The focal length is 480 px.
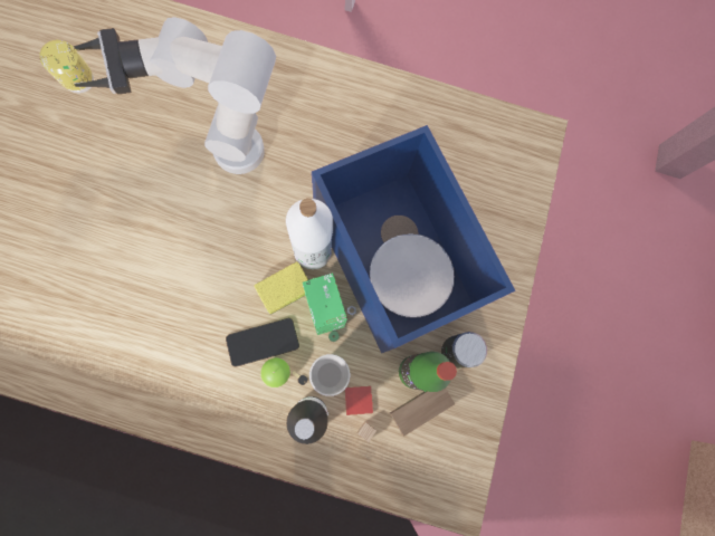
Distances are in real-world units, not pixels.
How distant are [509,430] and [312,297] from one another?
116.8 cm

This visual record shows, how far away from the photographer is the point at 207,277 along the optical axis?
1.102m

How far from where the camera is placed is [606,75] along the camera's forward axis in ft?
6.908

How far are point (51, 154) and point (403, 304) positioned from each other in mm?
913

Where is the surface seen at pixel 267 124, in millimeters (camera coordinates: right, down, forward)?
(-226, -360, 1196)

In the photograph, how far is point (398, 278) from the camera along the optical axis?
1.123 metres

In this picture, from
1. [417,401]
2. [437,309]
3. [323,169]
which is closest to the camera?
[323,169]

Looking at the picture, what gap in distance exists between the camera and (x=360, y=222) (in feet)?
3.779

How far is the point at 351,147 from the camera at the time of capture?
119.6 centimetres

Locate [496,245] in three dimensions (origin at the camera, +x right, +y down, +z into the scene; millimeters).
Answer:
(340, -56, 1165)

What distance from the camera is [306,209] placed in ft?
2.715

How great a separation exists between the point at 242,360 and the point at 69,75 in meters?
0.674

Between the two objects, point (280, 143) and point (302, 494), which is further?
point (302, 494)

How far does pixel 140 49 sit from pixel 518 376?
1.582 m

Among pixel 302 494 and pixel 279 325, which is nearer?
pixel 279 325

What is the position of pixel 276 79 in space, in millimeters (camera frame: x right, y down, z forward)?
(-208, -483, 1225)

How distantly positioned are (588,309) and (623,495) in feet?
2.216

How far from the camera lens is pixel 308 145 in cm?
119.0

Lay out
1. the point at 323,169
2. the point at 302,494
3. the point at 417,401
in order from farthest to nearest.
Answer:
the point at 302,494
the point at 417,401
the point at 323,169

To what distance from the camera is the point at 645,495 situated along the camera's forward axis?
172.7cm

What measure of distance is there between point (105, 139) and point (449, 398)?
3.343 feet

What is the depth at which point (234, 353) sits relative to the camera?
106.1cm
